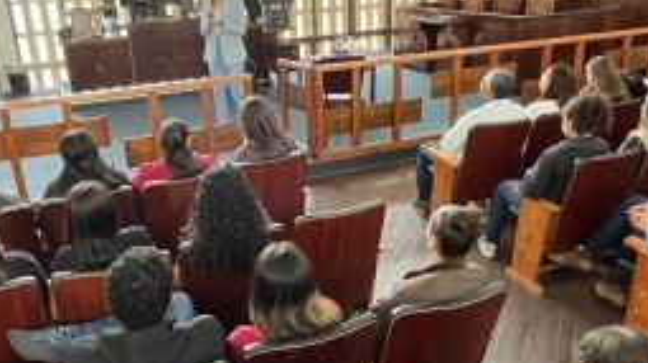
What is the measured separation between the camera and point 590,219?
9.36 feet

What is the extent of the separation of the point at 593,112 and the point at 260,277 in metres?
2.08

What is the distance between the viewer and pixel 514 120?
10.8ft

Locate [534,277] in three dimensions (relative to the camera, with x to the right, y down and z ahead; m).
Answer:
(0.99, 0.47, 2.89)

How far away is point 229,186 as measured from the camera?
6.54ft

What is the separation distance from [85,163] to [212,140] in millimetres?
1712

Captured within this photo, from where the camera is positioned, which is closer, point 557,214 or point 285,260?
point 285,260

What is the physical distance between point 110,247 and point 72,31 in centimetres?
584

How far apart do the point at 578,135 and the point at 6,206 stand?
8.59 ft

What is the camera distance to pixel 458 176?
334cm

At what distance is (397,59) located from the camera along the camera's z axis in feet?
14.4

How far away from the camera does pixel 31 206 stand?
8.17 ft

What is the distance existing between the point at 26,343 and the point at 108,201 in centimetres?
52

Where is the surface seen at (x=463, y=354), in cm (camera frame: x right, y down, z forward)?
(40, 51, 174)

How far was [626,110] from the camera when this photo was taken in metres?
3.82

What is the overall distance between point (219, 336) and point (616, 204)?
218 cm

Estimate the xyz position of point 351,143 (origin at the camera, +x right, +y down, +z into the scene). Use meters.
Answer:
(0.19, -0.28, 4.63)

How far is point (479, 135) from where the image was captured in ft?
10.6

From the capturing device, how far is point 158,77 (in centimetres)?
713

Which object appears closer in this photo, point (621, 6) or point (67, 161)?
point (67, 161)

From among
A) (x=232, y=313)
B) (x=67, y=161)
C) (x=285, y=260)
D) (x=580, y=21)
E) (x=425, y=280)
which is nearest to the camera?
(x=285, y=260)

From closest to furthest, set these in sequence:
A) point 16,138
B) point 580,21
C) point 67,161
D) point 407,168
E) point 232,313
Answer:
1. point 232,313
2. point 67,161
3. point 16,138
4. point 407,168
5. point 580,21

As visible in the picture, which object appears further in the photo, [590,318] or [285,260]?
[590,318]
